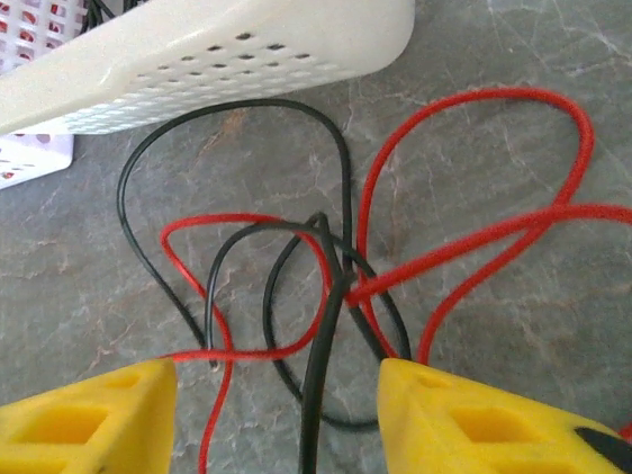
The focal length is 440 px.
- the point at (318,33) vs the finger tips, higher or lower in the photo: higher
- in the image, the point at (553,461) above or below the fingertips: below
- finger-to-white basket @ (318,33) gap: 0.086 m
